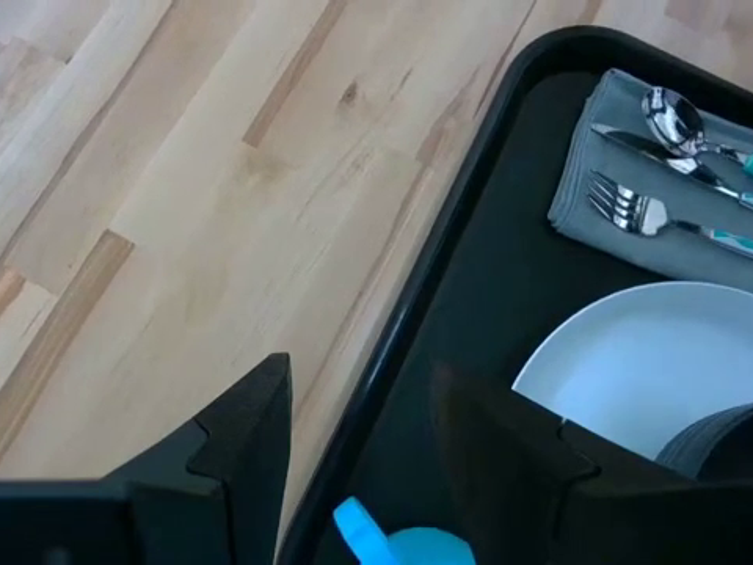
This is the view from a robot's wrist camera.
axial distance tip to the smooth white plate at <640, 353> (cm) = 20
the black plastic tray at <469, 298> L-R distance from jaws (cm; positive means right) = +9
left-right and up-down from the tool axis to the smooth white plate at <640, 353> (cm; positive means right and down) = [+20, +10]
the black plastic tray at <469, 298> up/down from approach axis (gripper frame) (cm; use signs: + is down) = +6
